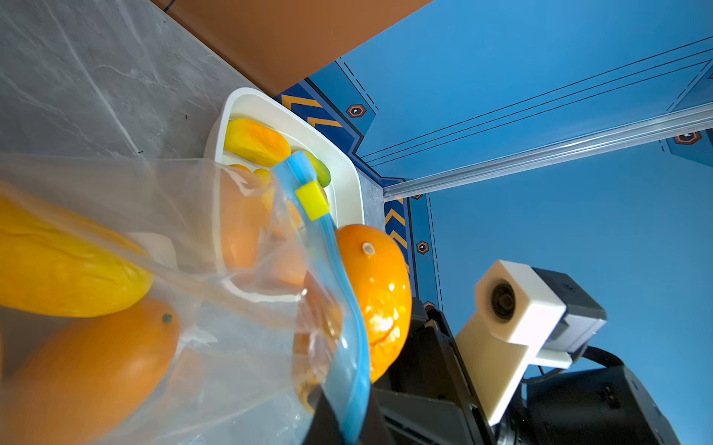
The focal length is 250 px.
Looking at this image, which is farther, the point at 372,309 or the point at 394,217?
the point at 394,217

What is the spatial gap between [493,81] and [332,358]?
61.2 cm

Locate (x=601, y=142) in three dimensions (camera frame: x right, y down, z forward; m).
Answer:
(0.689, -0.195, 0.678)

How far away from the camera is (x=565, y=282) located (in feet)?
0.417

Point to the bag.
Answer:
[215,215]

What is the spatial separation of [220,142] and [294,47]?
0.777 feet

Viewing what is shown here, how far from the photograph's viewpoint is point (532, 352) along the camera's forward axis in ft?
0.406

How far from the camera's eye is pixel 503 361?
13.5 cm

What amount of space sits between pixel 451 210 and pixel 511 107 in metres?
0.372

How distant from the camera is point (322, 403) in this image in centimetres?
6.7

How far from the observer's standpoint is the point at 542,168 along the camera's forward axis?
765 millimetres

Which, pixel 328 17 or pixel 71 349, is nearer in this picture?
pixel 71 349

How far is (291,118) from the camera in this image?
1.416ft

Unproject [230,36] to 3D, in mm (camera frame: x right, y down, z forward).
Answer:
(-192, -276, 402)

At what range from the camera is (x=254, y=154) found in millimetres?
390

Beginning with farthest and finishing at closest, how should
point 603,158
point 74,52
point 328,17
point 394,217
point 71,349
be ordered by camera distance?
point 394,217 > point 603,158 > point 328,17 > point 74,52 > point 71,349

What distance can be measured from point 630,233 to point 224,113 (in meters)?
0.947

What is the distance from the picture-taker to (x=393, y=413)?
11.7 cm
